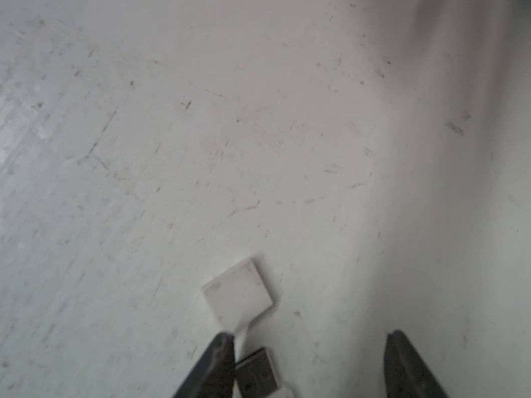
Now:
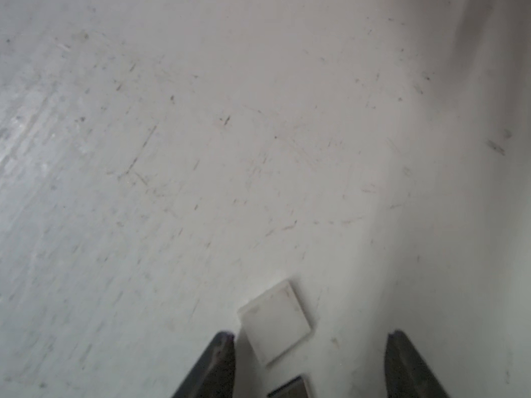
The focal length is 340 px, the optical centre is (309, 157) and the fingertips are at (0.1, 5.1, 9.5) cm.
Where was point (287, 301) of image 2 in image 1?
[249, 276]
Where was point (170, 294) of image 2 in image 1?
[133, 273]
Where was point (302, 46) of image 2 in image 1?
[263, 31]
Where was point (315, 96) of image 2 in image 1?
[276, 81]
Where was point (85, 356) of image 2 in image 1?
[48, 336]
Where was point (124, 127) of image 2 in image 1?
[83, 112]
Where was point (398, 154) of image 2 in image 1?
[359, 135]
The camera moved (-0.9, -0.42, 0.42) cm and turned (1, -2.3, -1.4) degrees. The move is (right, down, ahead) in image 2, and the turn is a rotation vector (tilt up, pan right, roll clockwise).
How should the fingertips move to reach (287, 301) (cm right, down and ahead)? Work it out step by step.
Match in image 1: (249, 276)
Lens distortion: small
With the camera's turn undone = (249, 276) rotated by (-1, 2.3, 1.4) degrees = (260, 281)
Shift in x = 260 - 287 = -27 px
Pixels from centre = 260 - 309 = -49 px
Depth = (focal length * move right - pixels from centre * move ahead) / shift = (340 * (-0.9) - (-49) * 0.42) / (-27) = (-306 - (-20.58)) / (-27) = -285.42 / (-27) = 10.6 cm
Right of the camera: about -0.7 cm
Down from the camera: about 4.2 cm
From the fingertips = (right, down, depth) - fingertips = (-0.7, 4.2, 10.6) - (0.1, 5.1, 9.5) = (-0.8, -0.9, 1.1) cm
Between the fingers? maybe
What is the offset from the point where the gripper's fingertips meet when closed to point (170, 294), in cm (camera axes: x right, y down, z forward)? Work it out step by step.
Match in image 1: (133, 273)
Lens distortion: small
With the camera's turn undone = (133, 273) rotated by (-1, 2.3, 1.4) degrees = (146, 273)
Shift in x = 146 - 170 = -24 px
Pixels from centre = 146 - 309 = -163 px
Depth = (focal length * move right - pixels from centre * move ahead) / shift = (340 * (-0.9) - (-163) * 0.42) / (-24) = (-306 - (-68.46)) / (-24) = -237.54 / (-24) = 9.9 cm
Right of the camera: about -4.1 cm
Down from the camera: about 3.7 cm
From the fingertips = (right, down, depth) - fingertips = (-4.1, 3.7, 9.9) - (0.1, 5.1, 9.5) = (-4.2, -1.4, 0.4) cm
Between the fingers? maybe
